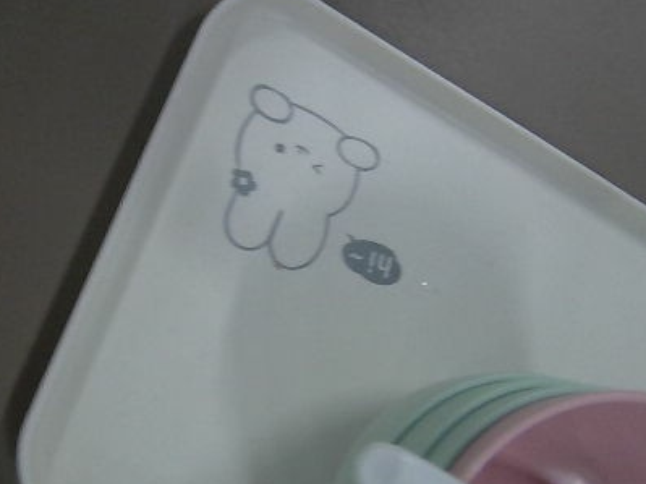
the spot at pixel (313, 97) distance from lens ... 30.4 cm
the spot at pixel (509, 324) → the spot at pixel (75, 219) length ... 19.2 cm
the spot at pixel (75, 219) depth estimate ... 26.4 cm
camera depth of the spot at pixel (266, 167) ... 29.5 cm
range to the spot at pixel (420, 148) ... 32.4 cm
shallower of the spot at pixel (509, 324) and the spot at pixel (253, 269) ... the spot at pixel (253, 269)
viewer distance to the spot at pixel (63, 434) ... 25.9 cm
